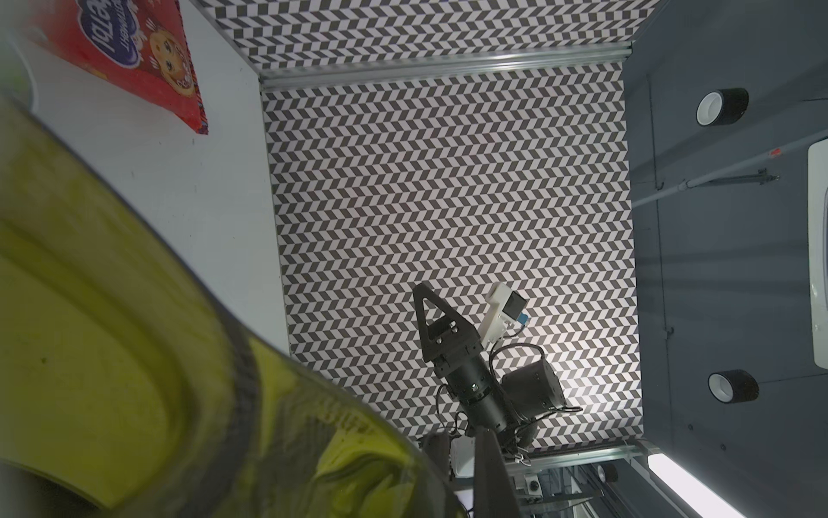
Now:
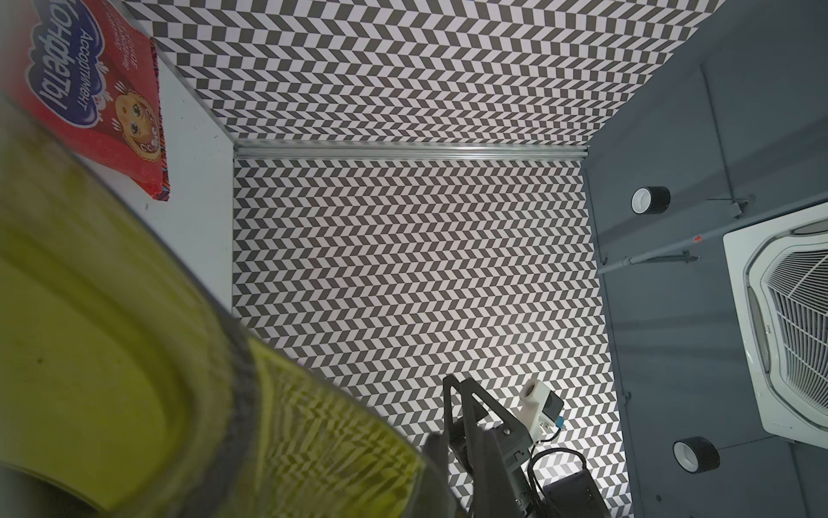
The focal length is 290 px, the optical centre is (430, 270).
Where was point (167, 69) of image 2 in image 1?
[187, 1]
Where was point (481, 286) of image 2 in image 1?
[503, 212]
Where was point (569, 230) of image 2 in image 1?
[602, 147]
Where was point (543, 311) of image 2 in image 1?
[566, 235]
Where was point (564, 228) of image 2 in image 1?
[596, 145]
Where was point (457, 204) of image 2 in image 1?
[479, 125]
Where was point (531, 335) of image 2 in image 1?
[552, 258]
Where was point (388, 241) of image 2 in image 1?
[409, 168]
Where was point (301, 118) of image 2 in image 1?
[316, 41]
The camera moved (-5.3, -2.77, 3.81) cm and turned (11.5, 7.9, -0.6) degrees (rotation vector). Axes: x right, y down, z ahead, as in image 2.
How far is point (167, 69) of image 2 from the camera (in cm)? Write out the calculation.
Same point in image 1: (187, 1)
Lens distortion: small, but non-square pixels can throw off triangulation
Depth ≈ 48.6 cm
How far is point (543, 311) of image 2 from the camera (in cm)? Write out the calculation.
Same point in image 1: (566, 235)
Lens distortion: small
Without the rotation = (566, 235) rotated by (-11.5, -7.9, 0.6) degrees = (519, 295)
Shift in x = 519 - 543 = -24 px
Pixels from centre = 519 - 430 = 89 px
Depth = (focal length * move right - pixels from centre * move ahead) / shift = (290 * (-5.3) - 89 * 3.81) / (-24) = (-1537 - 339.09) / (-24) = -1876.09 / (-24) = 78.2 cm
